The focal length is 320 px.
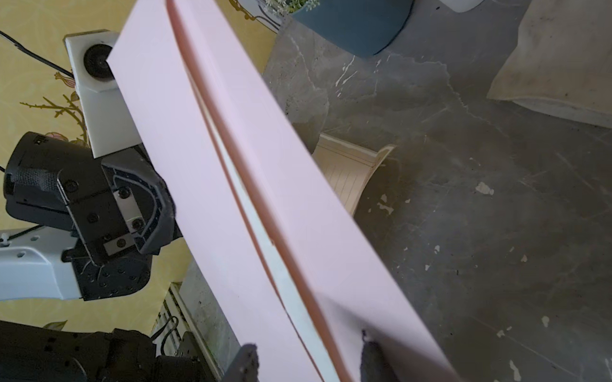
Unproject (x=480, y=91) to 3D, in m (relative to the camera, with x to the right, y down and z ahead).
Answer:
(0.158, -0.085, 0.290)

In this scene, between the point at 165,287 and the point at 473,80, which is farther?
the point at 165,287

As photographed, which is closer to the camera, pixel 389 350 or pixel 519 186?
pixel 389 350

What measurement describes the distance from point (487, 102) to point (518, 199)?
9.0cm

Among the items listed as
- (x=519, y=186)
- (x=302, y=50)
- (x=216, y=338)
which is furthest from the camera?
(x=302, y=50)

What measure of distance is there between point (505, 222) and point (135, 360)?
475 mm

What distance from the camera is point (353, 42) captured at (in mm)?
411

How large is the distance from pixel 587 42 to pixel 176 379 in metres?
0.586

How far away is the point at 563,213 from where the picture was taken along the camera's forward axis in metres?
0.213

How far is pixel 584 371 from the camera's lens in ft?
0.602

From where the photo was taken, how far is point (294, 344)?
14.1 centimetres

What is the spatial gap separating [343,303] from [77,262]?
316 mm

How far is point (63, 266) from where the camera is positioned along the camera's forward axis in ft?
1.007

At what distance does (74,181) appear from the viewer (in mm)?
212

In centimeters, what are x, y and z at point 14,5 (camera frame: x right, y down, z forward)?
(-52.8, -31.3, 56.2)

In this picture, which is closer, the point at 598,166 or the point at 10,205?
the point at 598,166

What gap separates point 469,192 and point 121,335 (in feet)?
1.542

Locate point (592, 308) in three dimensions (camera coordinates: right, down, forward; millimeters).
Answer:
(164, 63, 189)

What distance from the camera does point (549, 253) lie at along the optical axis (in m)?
0.213

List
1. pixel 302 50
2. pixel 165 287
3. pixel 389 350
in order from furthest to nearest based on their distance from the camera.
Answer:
pixel 165 287 → pixel 302 50 → pixel 389 350

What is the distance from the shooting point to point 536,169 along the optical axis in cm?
23.4

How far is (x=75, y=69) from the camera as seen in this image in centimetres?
19.9

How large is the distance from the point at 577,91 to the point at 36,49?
810mm
